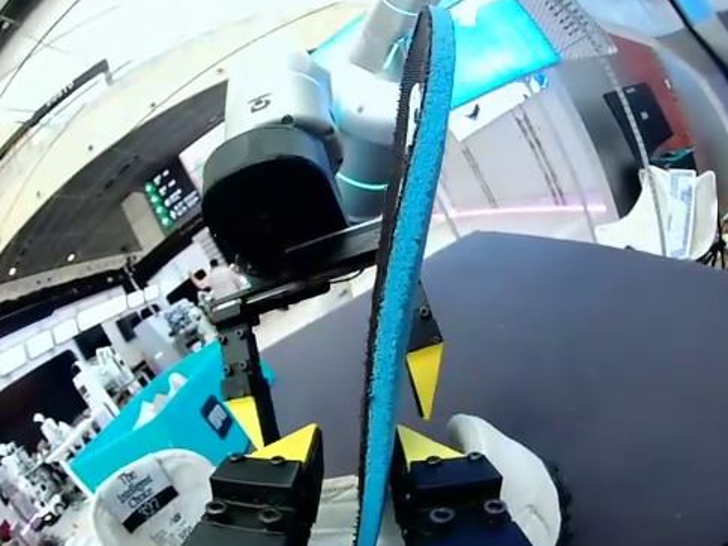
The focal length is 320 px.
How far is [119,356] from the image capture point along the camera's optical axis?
4.827 m

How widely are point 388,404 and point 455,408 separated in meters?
0.259

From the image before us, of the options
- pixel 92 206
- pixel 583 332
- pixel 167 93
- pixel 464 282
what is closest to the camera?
pixel 583 332

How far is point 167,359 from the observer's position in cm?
537.8

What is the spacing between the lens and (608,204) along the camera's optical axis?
145.8 centimetres

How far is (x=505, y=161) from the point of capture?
365.3 centimetres

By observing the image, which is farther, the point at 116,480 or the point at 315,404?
the point at 315,404

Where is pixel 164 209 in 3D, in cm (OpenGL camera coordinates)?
(-442.0, 153.9, -600.5)

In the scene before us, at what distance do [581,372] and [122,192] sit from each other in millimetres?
8076

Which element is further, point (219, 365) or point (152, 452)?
point (219, 365)

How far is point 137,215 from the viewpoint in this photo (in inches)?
235.39

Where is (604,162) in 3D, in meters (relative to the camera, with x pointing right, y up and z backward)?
(1.311, 0.648, -1.303)

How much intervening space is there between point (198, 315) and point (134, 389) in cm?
204.0

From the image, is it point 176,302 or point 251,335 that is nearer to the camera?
point 251,335

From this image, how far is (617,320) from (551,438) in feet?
0.524

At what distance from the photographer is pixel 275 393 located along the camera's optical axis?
0.557 metres

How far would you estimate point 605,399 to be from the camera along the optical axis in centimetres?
18.4

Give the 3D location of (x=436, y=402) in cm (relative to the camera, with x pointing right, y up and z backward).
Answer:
(7.7, -13.6, -31.1)

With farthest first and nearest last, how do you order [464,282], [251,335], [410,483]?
[464,282], [251,335], [410,483]

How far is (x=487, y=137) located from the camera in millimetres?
3686

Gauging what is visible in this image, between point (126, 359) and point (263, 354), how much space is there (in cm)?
641.6

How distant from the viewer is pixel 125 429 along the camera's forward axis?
1.486 feet

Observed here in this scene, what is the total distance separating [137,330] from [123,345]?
47.3cm
